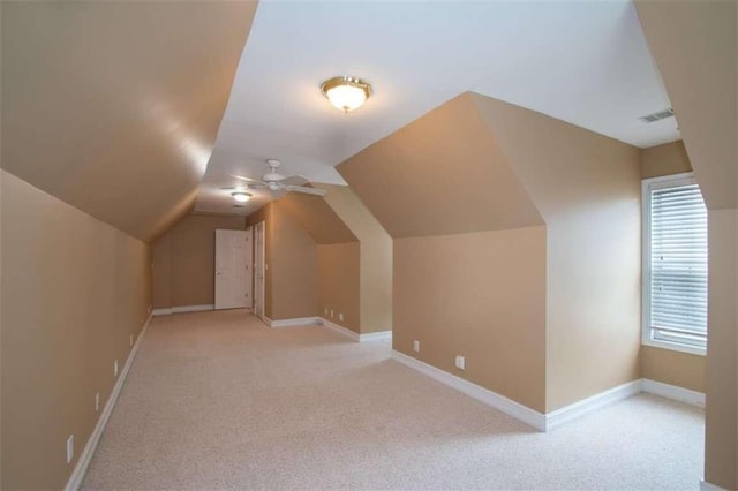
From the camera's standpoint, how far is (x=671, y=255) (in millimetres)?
3600

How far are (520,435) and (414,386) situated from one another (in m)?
1.26

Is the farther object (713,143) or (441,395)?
(441,395)

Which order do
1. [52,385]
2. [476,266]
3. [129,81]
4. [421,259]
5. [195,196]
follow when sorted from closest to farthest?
[129,81], [52,385], [476,266], [421,259], [195,196]

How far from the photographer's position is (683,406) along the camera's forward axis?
3.45 m

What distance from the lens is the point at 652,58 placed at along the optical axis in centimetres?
197

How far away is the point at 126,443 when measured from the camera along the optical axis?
2756 mm

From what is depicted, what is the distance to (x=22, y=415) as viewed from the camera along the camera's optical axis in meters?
1.52

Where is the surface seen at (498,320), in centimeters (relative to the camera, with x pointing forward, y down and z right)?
(345, 71, 123)

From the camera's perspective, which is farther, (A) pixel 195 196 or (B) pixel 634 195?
(A) pixel 195 196

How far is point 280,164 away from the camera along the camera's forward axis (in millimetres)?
4375

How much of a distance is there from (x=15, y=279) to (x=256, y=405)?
96.2 inches

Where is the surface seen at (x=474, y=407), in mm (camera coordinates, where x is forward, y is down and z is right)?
(3422, 1520, 990)

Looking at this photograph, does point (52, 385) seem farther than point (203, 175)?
No

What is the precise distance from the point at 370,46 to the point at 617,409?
148 inches

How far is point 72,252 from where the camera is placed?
7.45 ft

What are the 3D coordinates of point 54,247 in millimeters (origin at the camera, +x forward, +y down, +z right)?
(1964, 9, -1692)

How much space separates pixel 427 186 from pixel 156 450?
3.10 meters

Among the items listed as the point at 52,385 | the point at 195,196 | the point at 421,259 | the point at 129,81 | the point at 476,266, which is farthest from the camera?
the point at 195,196

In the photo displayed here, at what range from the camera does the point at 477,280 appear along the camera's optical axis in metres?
3.67

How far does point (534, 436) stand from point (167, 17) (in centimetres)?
348

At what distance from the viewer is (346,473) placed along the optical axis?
2404 mm

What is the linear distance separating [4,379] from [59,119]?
1.00 m
